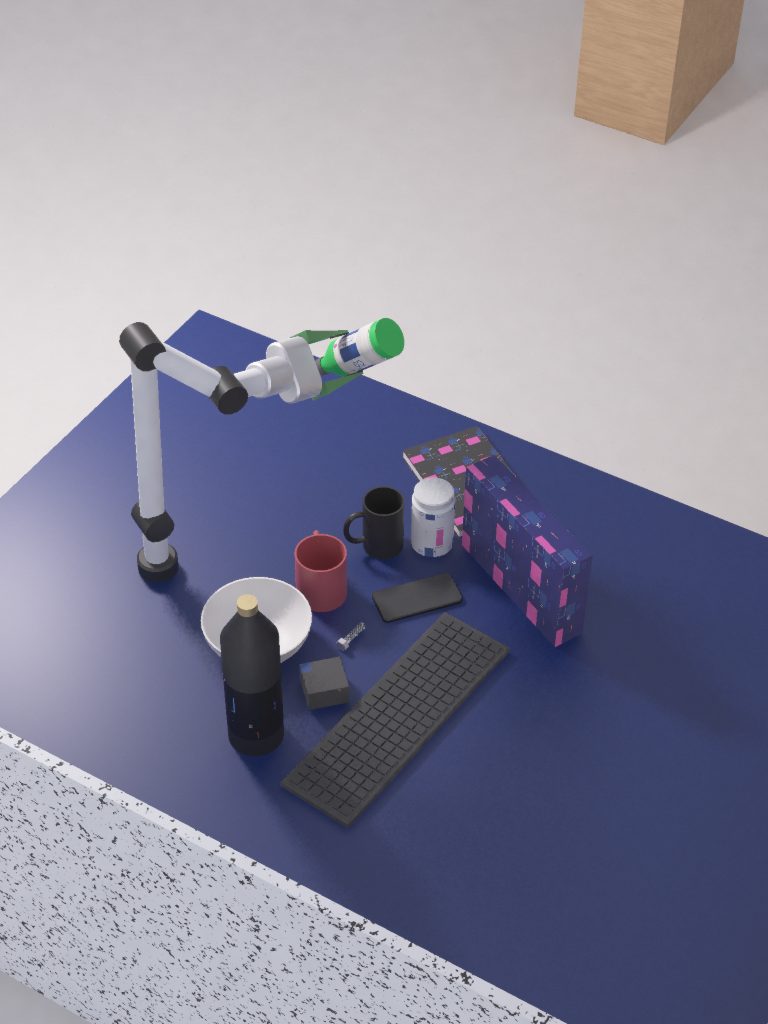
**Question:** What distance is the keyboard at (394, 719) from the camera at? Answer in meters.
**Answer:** The keyboard at (394, 719) sits about 2.9 m away.

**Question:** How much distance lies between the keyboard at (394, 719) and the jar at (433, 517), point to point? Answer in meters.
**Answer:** About 0.4 m, straight-line.

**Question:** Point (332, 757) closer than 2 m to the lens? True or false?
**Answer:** false

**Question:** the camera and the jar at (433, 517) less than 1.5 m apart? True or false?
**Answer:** false

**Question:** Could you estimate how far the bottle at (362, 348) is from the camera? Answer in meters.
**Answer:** I'd estimate 3.0 m.

